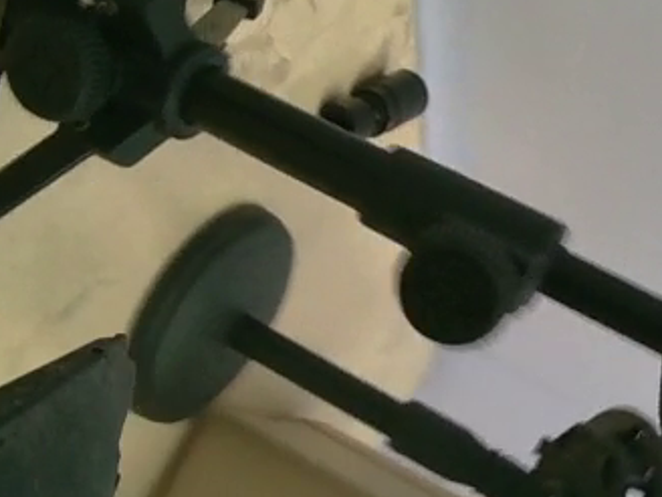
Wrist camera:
* **the small black knob at [63, 69] aperture needed:** 2.2 cm
* **the small black knob at [63, 69] depth estimate:** 17.1 cm
